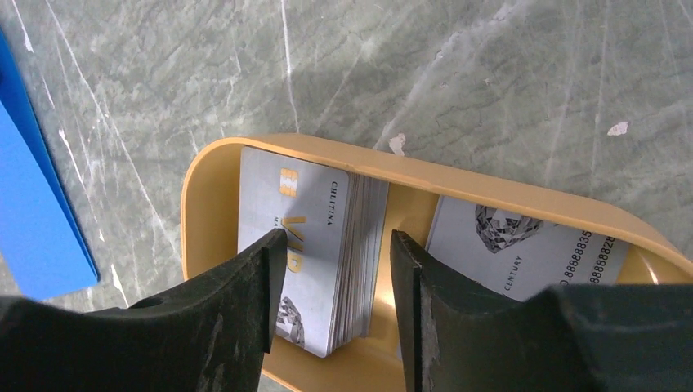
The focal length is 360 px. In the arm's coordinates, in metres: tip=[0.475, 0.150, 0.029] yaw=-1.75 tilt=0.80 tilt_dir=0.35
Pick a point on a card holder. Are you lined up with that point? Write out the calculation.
Card holder: pixel (362, 367)
Spot straight below the gripper: (339, 238)
Offset right in the picture: about 0.007 m
Offset up in the picture: about -0.064 m
Picture right, in the arm's axes = (cos(yaw), sin(yaw)) = (cos(-1.75), sin(-1.75)) = (-0.178, -0.984)
Picture up, in the arm's axes = (-sin(yaw), cos(yaw)) = (0.984, -0.178)
Move = offset right * picture right + offset up * picture up = 0.007 * (-0.178, -0.984) + (-0.064) * (0.984, -0.178) = (-0.064, 0.005) m
Goal = tip + move = (0.475, 0.150) + (-0.064, 0.005) = (0.411, 0.155) m
Length of the move = sqrt((-0.064)^2 + 0.005^2) = 0.064 m
Lined up (within 0.02 m)? 0.064 >= 0.02, so no
